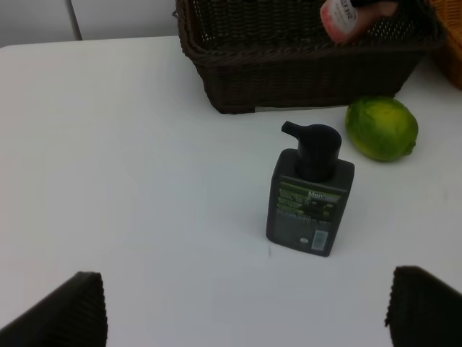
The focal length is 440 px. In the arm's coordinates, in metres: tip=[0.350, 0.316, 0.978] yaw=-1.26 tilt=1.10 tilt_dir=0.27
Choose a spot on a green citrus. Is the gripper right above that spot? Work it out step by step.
Green citrus: pixel (381, 129)
Spot straight below the gripper: below the image
Gap right in the image: about 0.168 m
Gap up in the image: about 0.276 m
Image right, in the arm's axes = (cos(yaw), sin(yaw)) = (cos(-1.26), sin(-1.26)) = (0.306, -0.952)
Image up, in the arm's axes = (-sin(yaw), cos(yaw)) = (0.952, 0.306)
Move = gap right * image right + gap up * image up = 0.168 * (0.306, -0.952) + 0.276 * (0.952, 0.306) = (0.314, -0.075) m
New position = tip + move = (0.350, 0.316) + (0.314, -0.075) = (0.664, 0.241) m
Length of the move = sqrt(0.314^2 + (-0.075)^2) = 0.323 m
Lined up (within 0.02 m)? 0.323 >= 0.02, so no
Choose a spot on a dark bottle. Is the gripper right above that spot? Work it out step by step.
Dark bottle: pixel (310, 195)
Spot straight below the gripper: below the image
Gap right in the image: about 0.073 m
Gap up in the image: about 0.158 m
Image right, in the arm's axes = (cos(yaw), sin(yaw)) = (cos(-1.26), sin(-1.26)) = (0.306, -0.952)
Image up, in the arm's axes = (-sin(yaw), cos(yaw)) = (0.952, 0.306)
Move = gap right * image right + gap up * image up = 0.073 * (0.306, -0.952) + 0.158 * (0.952, 0.306) = (0.173, -0.021) m
New position = tip + move = (0.350, 0.316) + (0.173, -0.021) = (0.523, 0.295) m
Length of the move = sqrt(0.173^2 + (-0.021)^2) = 0.174 m
Lined up (within 0.02 m)? 0.174 >= 0.02, so no
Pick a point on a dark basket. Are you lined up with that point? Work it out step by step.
Dark basket: pixel (302, 80)
Spot straight below the gripper: below the image
Gap right in the image: about 0.093 m
Gap up in the image: about 0.348 m
Image right, in the arm's axes = (cos(yaw), sin(yaw)) = (cos(-1.26), sin(-1.26)) = (0.306, -0.952)
Image up, in the arm's axes = (-sin(yaw), cos(yaw)) = (0.952, 0.306)
Move = gap right * image right + gap up * image up = 0.093 * (0.306, -0.952) + 0.348 * (0.952, 0.306) = (0.360, 0.018) m
New position = tip + move = (0.350, 0.316) + (0.360, 0.018) = (0.710, 0.334) m
Length of the move = sqrt(0.360^2 + 0.018^2) = 0.360 m
Lined up (within 0.02 m)? 0.360 >= 0.02, so no
